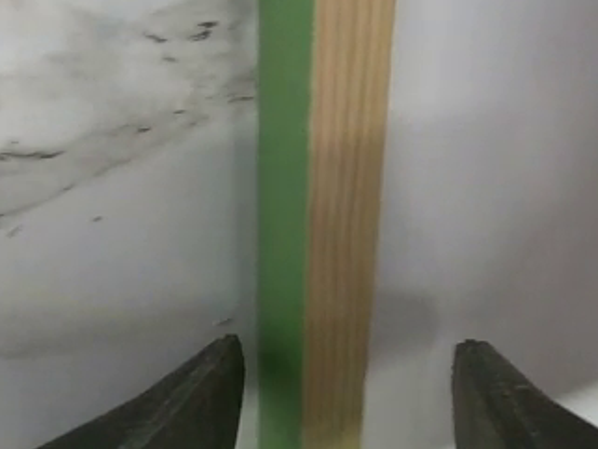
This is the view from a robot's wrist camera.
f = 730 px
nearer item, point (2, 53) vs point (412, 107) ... Point (2, 53).
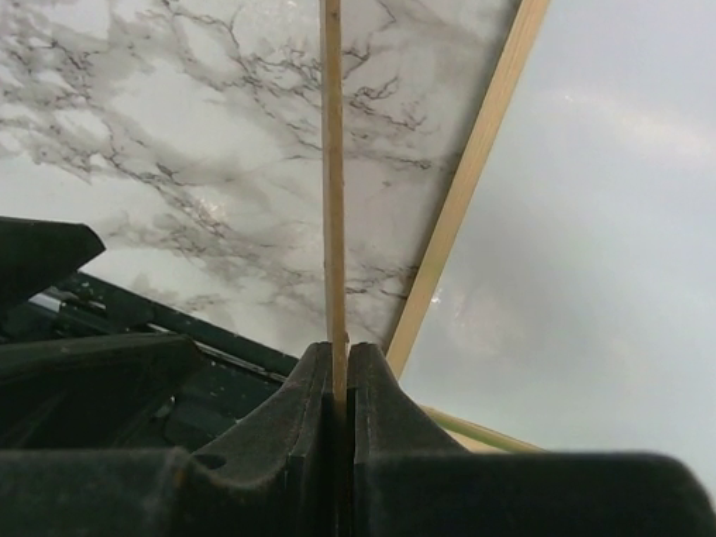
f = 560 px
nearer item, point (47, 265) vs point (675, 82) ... Point (47, 265).
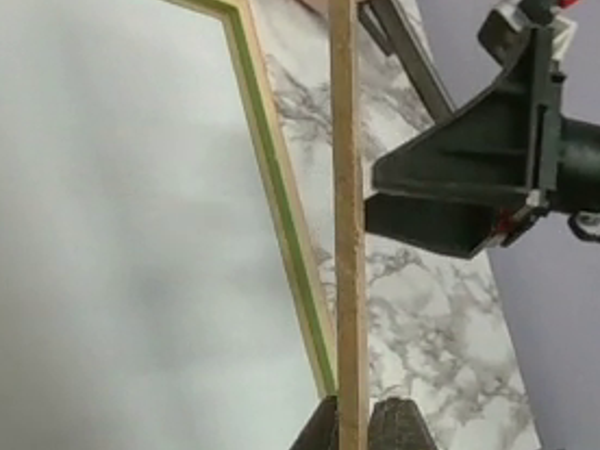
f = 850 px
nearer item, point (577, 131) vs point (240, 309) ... Point (577, 131).
